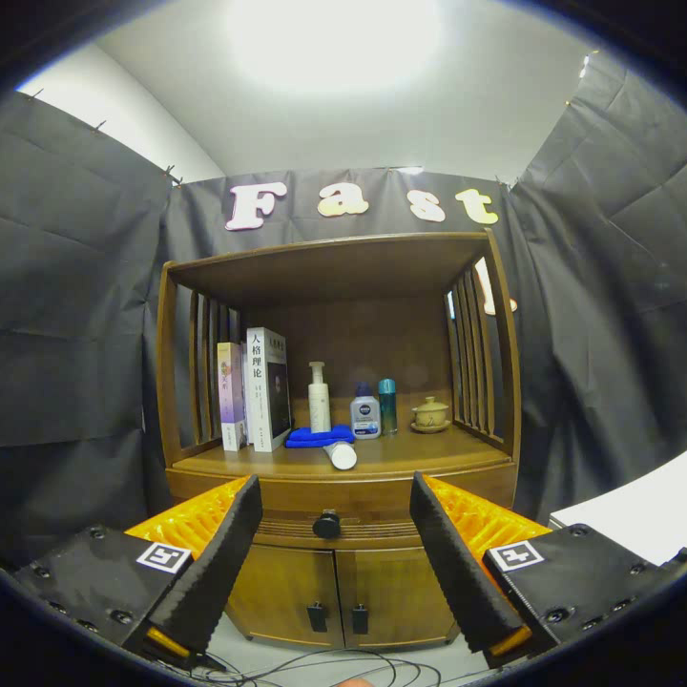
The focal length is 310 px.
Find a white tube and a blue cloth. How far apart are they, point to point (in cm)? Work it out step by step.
White tube: at (340, 451), depth ≈ 42.3 cm
Blue cloth: at (301, 437), depth ≈ 59.5 cm
Difference across the image ≈ 8.2 cm
Depth difference = 59.5 - 42.3 = 17.2 cm
Distance = √(difference across the image² + depth difference²) = √(8.2² + 17.2²) = 19.1 cm
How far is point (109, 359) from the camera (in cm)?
82.4
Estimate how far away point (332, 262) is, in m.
0.533
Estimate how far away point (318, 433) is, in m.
0.599
